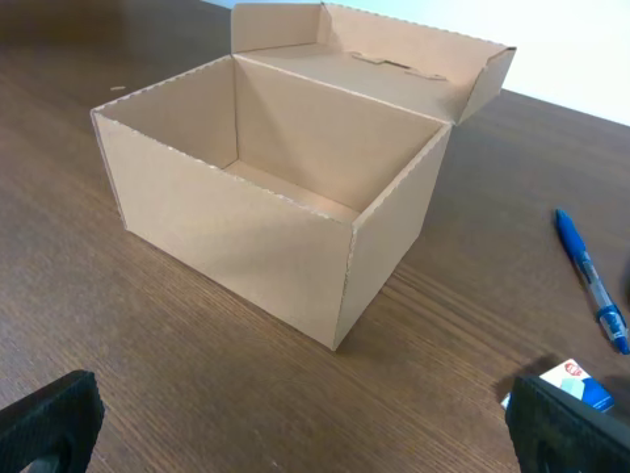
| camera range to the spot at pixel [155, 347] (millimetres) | 262 |
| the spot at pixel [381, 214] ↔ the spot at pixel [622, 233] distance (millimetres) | 273 |
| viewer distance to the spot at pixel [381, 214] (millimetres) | 223 |
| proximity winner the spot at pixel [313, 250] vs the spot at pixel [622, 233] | spot at pixel [313, 250] |
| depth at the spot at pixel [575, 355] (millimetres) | 275 |
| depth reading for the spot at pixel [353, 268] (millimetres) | 221 |
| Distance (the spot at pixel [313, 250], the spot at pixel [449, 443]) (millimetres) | 128 |
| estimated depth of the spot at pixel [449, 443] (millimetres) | 230 |
